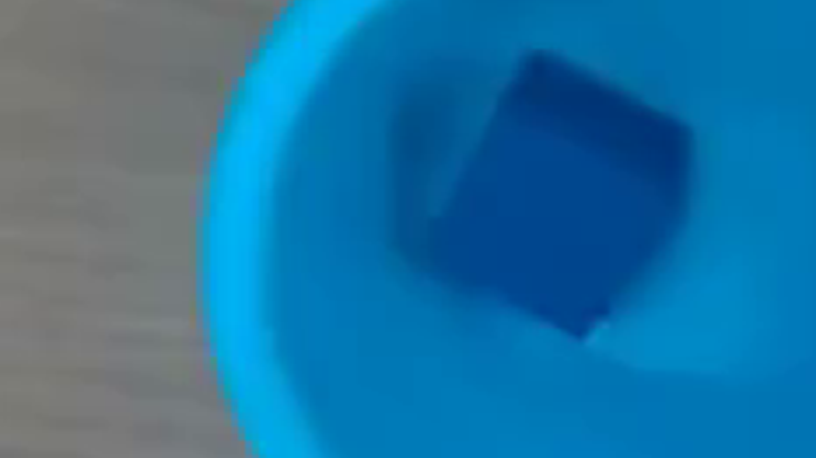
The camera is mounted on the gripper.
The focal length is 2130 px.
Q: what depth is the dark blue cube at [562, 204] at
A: 0.275 meters, roughly.
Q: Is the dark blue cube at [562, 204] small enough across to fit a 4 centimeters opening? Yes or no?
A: yes
